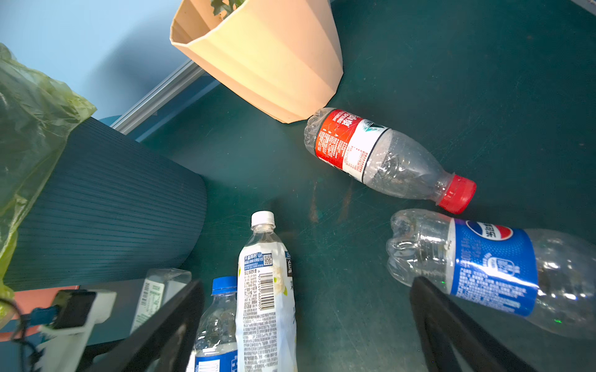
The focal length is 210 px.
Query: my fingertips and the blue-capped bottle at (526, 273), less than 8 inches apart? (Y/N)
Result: Y.
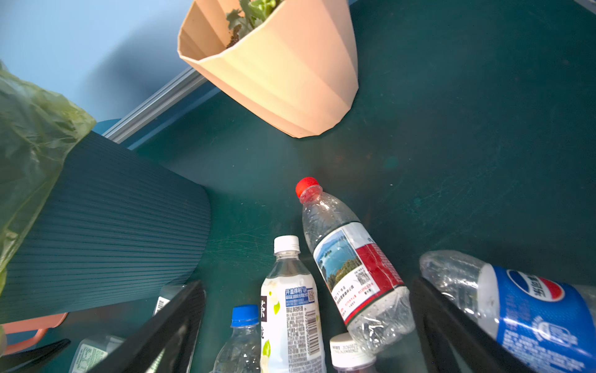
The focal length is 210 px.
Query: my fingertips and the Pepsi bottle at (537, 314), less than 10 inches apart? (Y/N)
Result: Y.
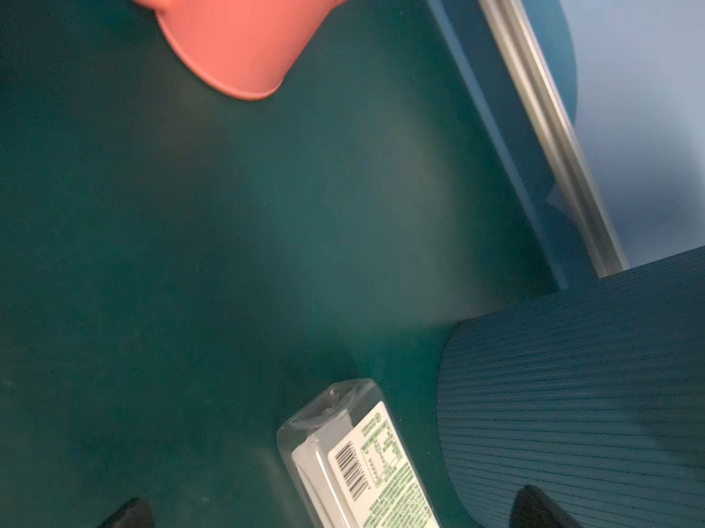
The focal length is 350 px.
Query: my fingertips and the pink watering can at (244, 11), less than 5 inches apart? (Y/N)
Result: N.
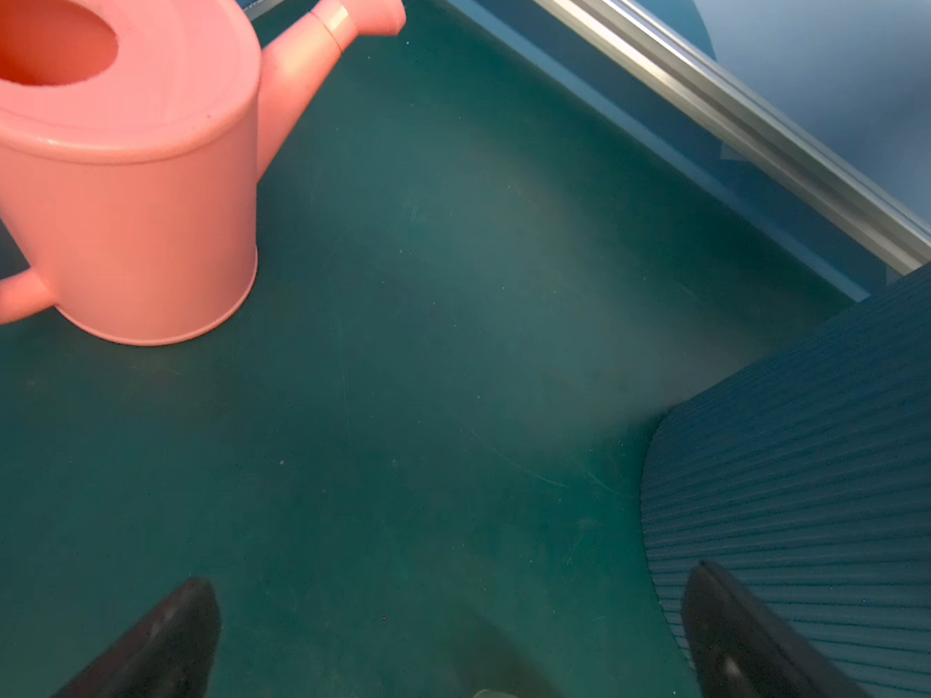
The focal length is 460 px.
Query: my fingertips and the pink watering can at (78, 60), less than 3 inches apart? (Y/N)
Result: N.
